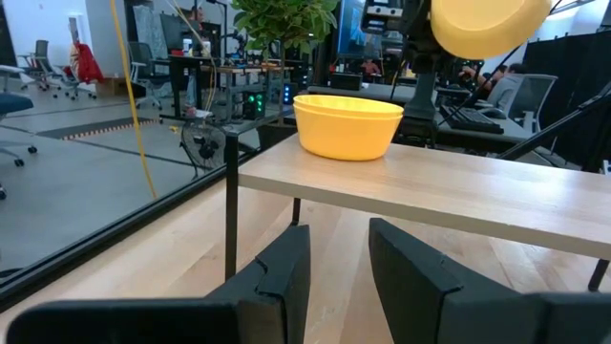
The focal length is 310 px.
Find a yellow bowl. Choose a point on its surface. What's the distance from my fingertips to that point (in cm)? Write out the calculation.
Where the fingertips would meet: pixel (336, 229), depth ≈ 11.0 cm
Yellow bowl: pixel (342, 138), depth ≈ 29.7 cm
Ahead = object depth − fingertip depth = 29.7 − 11.0 = 18.7 cm
Right of the fingertips ≈ 2.3 cm
Down from the fingertips ≈ -5.4 cm
Straight-line distance = √(ahead² + right² + down²) = √(18.7² + 2.3² + (-5.4)²) = 19.6 cm
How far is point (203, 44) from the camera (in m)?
3.271
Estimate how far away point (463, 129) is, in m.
1.030
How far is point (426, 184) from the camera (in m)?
0.268
